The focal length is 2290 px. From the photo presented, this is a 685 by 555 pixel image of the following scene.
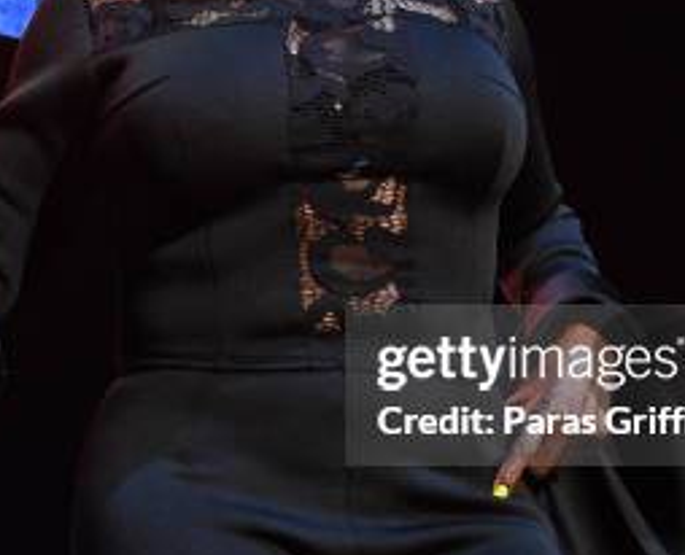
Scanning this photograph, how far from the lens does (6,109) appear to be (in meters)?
1.73

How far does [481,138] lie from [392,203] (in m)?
0.09

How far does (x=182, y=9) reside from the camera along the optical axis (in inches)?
68.0

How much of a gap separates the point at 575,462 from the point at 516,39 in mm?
375

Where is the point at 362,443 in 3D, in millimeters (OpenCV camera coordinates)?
(13, 111, 1548)

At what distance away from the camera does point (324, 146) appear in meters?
1.63

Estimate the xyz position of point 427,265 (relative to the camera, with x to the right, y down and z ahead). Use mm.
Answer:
(60, -9, 1641)

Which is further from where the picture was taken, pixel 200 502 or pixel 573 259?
pixel 573 259

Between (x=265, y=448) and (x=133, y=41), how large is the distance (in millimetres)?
354

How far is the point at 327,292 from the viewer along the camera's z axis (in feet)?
5.24

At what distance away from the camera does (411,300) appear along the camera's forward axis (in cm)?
162

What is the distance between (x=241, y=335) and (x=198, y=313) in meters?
0.04

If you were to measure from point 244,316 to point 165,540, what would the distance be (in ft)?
0.58

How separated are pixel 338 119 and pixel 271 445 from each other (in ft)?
0.82

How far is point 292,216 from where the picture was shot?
5.31 ft

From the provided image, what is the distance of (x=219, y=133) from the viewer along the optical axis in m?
1.63

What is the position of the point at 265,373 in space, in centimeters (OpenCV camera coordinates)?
(-5, 7, 157)

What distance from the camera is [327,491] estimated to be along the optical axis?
60.3 inches

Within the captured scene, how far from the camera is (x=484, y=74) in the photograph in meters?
1.71
